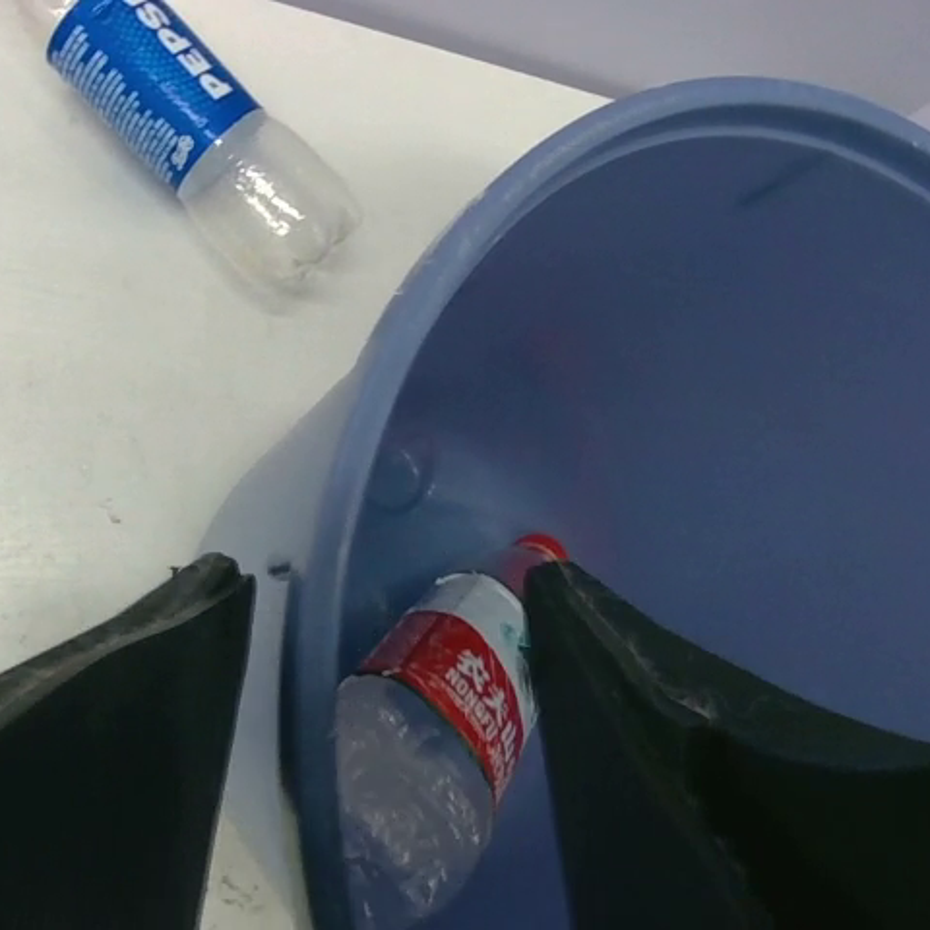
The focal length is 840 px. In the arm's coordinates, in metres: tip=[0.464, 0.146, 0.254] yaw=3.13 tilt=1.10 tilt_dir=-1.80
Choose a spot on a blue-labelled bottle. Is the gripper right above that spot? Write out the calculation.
Blue-labelled bottle: pixel (266, 202)
Where the gripper would land: (173, 599)
Error right in the picture ~ 0.024 m
Error up in the picture ~ 0.170 m
Picture right, in the arm's axes = (cos(yaw), sin(yaw)) = (cos(3.13), sin(3.13)) = (-1.000, 0.012)
Picture up, in the arm's axes = (-sin(yaw), cos(yaw)) = (-0.012, -1.000)
Move = error right * picture right + error up * picture up = 0.024 * (-1.000, 0.012) + 0.170 * (-0.012, -1.000) = (-0.026, -0.170) m
Target = tip + move = (0.464, 0.146) + (-0.026, -0.170) = (0.438, -0.024) m
Distance to move = sqrt((-0.026)**2 + (-0.170)**2) = 0.172 m
Lined up (within 0.02 m)? 0.172 >= 0.02, so no
